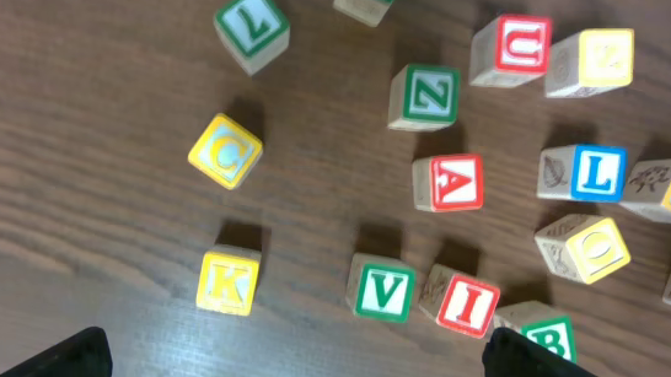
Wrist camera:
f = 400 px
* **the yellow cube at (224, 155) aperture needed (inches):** 1.2
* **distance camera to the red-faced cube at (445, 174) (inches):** 8.6
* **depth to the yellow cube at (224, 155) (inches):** 8.3
